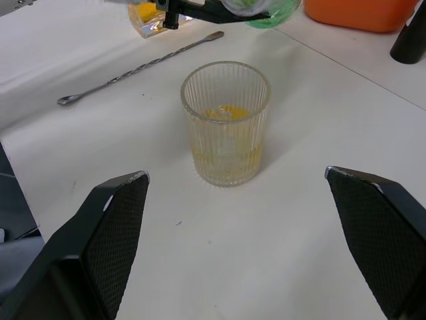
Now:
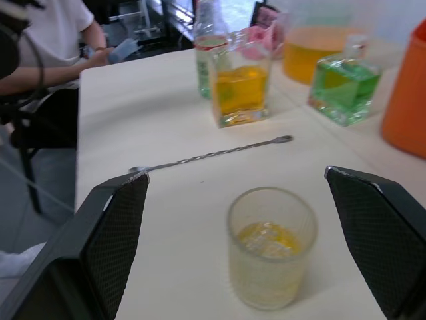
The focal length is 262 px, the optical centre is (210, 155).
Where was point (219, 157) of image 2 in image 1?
[152, 67]
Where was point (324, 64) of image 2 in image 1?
out of view
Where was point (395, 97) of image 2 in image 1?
out of view
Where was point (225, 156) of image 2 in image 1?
[159, 64]
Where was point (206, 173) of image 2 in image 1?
[144, 85]
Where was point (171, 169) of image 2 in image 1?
[104, 90]
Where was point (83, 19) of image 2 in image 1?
out of view
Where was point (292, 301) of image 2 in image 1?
[258, 171]
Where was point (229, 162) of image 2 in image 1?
[165, 69]
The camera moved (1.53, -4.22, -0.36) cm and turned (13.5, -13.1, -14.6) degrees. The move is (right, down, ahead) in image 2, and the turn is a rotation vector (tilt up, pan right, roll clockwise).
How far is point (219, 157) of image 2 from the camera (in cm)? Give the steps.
Match in image 1: (152, 67)
Lens distortion: small
Corrected for the turn = (152, 67) rotated by (-13.5, 13.1, 14.6) degrees = (229, 129)
Shift in y = 129 − 157 = -28 px
Pixels from centre = 129 − 155 = -26 px
Depth = (focal length × move down − pixels from centre × move ahead) ÷ shift = (262 × (-4.22) − (-26) × (-0.36)) ÷ (-28) = (-1105.64 − 9.36) ÷ (-28) = -1115 ÷ (-28) = 39.8 cm
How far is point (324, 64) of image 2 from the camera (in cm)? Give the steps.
Match in image 1: out of view, so can't triangulate
Estimated depth ≈ 43.1 cm
